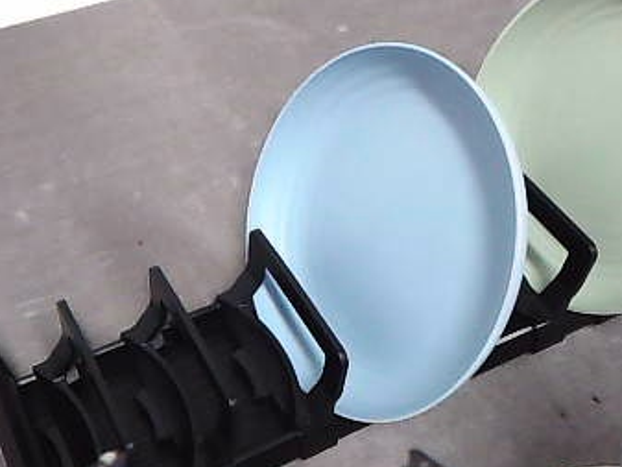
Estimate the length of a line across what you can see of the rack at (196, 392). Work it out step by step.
Actual span ≈ 17.5 cm
Edge pixels: (1, 445), (335, 334)
Apparent span = √((335 - 1)² + (445 - 334)²) = 352 px
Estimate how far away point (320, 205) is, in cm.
50.7
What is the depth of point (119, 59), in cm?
72.0
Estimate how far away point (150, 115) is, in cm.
67.4
